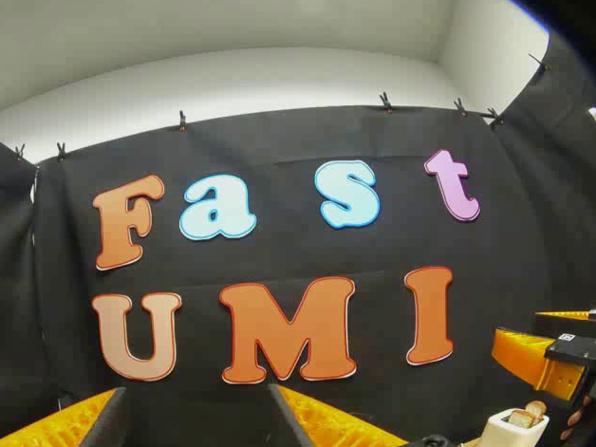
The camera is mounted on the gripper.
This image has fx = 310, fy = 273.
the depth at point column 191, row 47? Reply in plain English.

Point column 191, row 47 appears at a camera distance of 174.9 cm.

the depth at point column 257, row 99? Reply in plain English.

Point column 257, row 99 appears at a camera distance of 157.6 cm.

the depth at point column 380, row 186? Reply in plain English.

Point column 380, row 186 appears at a camera distance of 85.8 cm.

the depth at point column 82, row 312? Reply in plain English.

Point column 82, row 312 appears at a camera distance of 80.5 cm.

